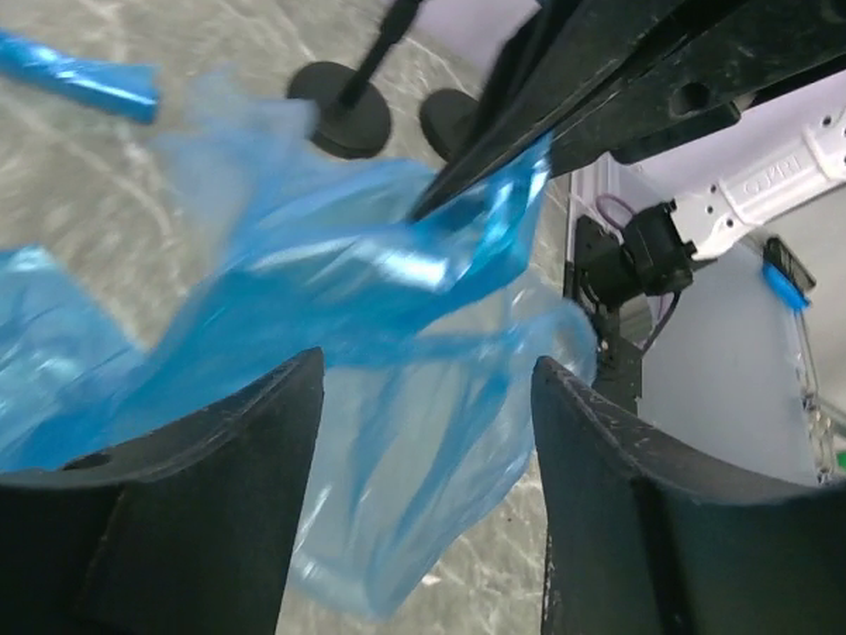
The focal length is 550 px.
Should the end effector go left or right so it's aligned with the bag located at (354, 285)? left
